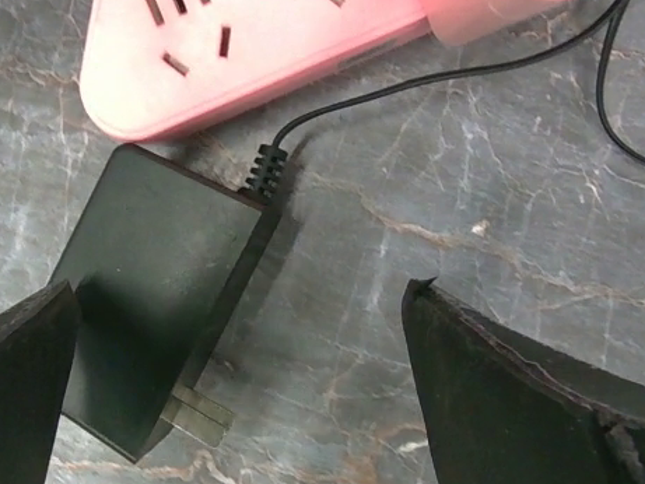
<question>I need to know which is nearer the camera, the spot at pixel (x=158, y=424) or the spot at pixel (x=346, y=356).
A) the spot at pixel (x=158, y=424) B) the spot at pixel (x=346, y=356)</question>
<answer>A)</answer>
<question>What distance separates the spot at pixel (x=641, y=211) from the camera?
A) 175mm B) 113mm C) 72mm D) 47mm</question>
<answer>A)</answer>
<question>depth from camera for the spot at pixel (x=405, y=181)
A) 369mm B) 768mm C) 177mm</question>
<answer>C)</answer>
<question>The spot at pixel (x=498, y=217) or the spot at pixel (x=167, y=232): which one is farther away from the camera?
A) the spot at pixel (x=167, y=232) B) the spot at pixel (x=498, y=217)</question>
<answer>B)</answer>
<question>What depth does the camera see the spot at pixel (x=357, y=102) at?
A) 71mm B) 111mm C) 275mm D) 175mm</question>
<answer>D)</answer>
